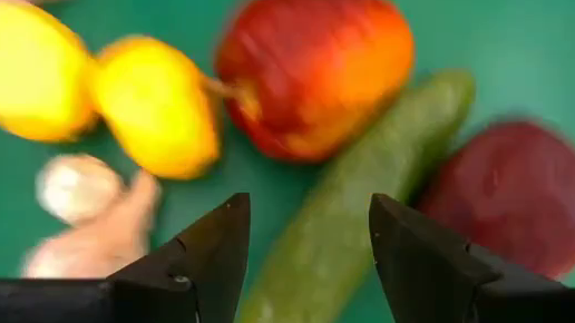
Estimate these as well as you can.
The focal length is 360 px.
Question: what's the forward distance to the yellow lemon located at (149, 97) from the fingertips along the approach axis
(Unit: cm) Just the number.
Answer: 5

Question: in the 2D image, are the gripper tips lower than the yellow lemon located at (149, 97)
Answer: yep

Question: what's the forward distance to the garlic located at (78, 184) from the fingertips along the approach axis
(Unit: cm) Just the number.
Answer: 4

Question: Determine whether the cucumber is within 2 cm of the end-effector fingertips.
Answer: nope

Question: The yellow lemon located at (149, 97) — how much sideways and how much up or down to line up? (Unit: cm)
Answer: left: 6, up: 2

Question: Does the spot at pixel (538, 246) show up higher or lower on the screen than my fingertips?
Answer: lower

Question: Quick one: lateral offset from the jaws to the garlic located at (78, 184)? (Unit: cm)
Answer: left: 9

